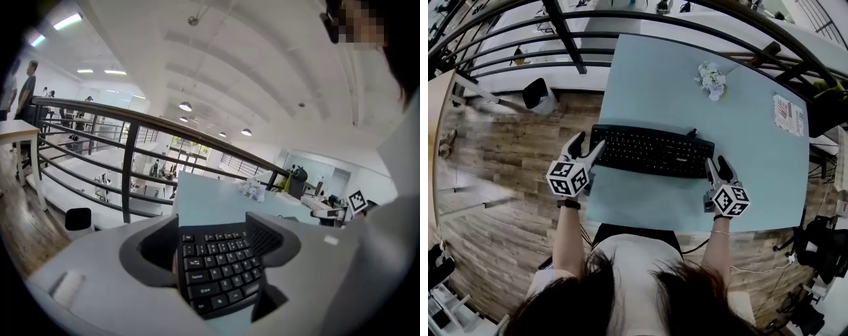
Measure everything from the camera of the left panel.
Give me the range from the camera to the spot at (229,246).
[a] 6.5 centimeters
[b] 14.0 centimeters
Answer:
[b]
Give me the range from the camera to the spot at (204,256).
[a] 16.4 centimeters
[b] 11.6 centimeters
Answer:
[b]
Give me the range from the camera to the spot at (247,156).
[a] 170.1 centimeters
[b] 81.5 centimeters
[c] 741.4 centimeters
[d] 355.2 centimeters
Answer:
[b]
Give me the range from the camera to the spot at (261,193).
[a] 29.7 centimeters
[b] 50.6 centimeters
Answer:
[b]
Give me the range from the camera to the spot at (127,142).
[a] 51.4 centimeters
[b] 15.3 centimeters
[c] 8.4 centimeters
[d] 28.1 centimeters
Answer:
[a]
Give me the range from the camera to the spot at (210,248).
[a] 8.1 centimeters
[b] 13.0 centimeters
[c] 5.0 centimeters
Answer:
[b]
